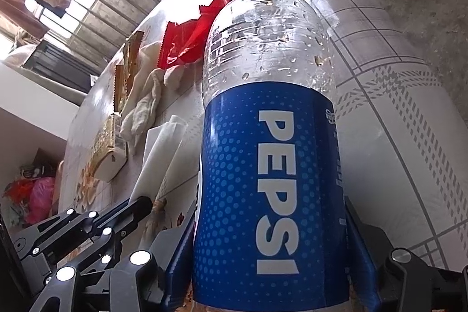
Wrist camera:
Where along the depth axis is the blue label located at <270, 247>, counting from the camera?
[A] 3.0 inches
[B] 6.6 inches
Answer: A
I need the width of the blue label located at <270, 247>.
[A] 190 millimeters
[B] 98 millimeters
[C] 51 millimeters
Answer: C
